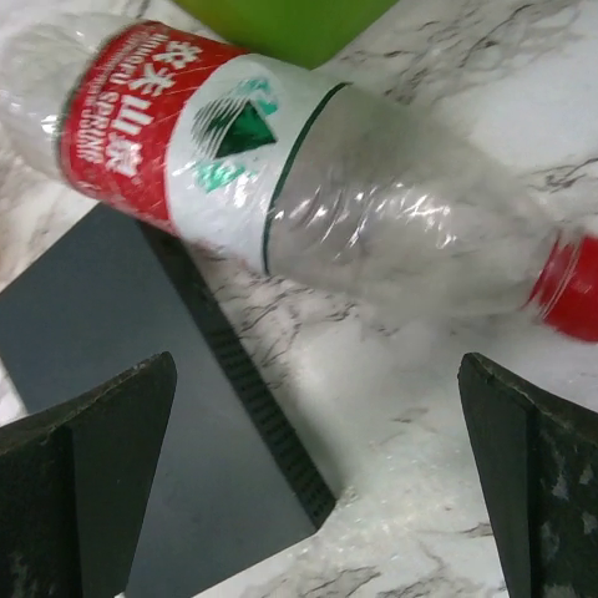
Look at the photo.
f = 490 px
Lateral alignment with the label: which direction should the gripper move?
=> left
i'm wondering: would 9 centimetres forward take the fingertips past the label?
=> yes
